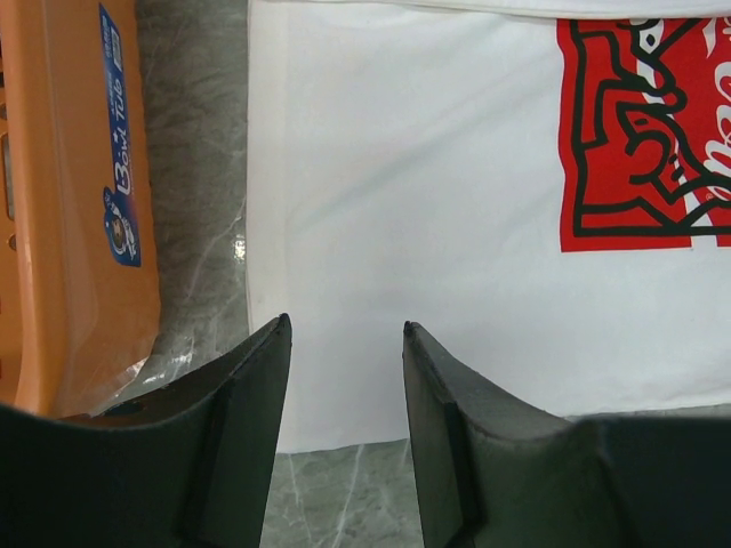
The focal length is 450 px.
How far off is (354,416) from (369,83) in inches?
8.84

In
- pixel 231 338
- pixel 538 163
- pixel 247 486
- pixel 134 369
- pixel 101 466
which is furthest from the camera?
pixel 538 163

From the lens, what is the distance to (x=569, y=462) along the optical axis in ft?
0.12

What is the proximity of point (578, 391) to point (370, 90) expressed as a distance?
25.6cm

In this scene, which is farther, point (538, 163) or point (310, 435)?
point (538, 163)

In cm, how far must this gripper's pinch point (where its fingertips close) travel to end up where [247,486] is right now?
6.2

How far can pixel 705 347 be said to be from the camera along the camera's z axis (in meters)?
0.33

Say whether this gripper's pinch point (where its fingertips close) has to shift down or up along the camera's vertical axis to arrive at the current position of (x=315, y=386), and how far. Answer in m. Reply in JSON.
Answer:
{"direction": "down", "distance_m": 0.055}

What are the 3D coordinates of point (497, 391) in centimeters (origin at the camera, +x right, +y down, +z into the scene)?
(2.7, 2.3, 8.9)

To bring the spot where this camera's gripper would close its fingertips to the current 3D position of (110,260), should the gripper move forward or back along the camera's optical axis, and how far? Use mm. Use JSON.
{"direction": "forward", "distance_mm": 41}

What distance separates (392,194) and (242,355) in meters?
0.21

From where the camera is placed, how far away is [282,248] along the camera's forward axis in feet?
0.97

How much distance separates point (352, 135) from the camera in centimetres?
30.1

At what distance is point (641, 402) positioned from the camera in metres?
0.32

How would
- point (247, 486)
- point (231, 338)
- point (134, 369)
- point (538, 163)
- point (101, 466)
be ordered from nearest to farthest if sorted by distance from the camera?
point (101, 466) → point (247, 486) → point (134, 369) → point (231, 338) → point (538, 163)

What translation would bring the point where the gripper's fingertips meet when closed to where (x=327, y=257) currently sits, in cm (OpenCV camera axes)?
(-1.8, -3.1, 14.9)

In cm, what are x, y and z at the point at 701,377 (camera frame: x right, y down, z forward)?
(25.0, 7.4, 32.7)

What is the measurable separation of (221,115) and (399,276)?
159 mm

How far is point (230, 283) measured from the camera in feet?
0.95

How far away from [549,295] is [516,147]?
4.20 inches

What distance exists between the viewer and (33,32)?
13.6cm

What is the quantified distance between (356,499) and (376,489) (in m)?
0.01

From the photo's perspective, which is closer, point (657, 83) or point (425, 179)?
point (425, 179)

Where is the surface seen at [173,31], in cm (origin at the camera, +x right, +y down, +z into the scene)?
(-12.6, -16.2, 29.1)

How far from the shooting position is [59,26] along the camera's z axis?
15.7 centimetres

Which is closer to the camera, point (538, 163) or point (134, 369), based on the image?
point (134, 369)

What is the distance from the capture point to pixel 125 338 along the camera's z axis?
0.21 meters
